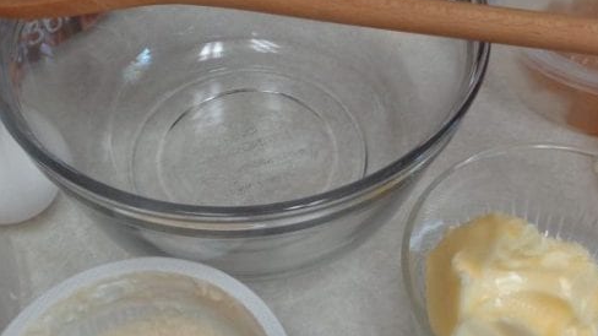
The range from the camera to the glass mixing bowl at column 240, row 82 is 0.52 m.
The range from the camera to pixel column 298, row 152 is 0.49 m.
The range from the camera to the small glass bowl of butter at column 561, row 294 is 0.39 m.
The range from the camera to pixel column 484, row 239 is 0.40 m.
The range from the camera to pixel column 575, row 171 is 0.45 m.
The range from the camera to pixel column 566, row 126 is 0.49 m.
